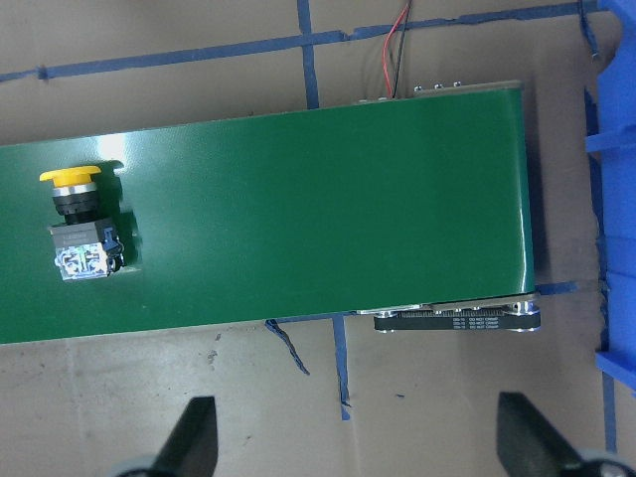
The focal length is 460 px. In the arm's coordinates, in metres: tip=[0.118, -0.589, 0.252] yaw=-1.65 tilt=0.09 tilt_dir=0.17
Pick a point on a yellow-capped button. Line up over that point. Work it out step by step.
Yellow-capped button: at (74, 176)
Going straight down, the gripper lands at: (343, 311)
Gap right in the image ≈ -0.191 m
Gap up in the image ≈ 0.104 m
Image right, in the arm's axes = (cos(yaw), sin(yaw)) = (cos(-1.65), sin(-1.65)) = (-0.079, -0.997)
Image up, in the arm's axes = (-sin(yaw), cos(yaw)) = (0.997, -0.079)
Move = gap right × image right + gap up × image up = -0.191 × (-0.079, -0.997) + 0.104 × (0.997, -0.079) = (0.119, 0.182) m
New position = tip + move = (0.118, -0.589) + (0.119, 0.182) = (0.237, -0.407) m
Length of the move = √(0.119² + 0.182²) = 0.217 m
Lined up to begin with (within 0.02 m)? 0.217 ≥ 0.02, so no
